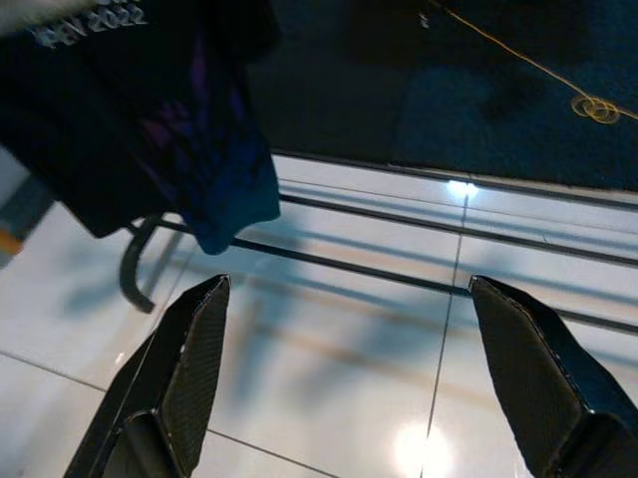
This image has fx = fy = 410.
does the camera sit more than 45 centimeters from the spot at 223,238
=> Yes.
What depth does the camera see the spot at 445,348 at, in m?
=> Its depth is about 0.681 meters.
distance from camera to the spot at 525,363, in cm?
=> Looks like 8.4 centimeters.
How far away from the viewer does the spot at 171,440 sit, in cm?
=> Its depth is about 7.0 centimeters.
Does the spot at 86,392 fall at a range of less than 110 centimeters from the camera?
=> Yes.
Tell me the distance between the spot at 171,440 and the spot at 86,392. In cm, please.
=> approx 84.3 centimeters
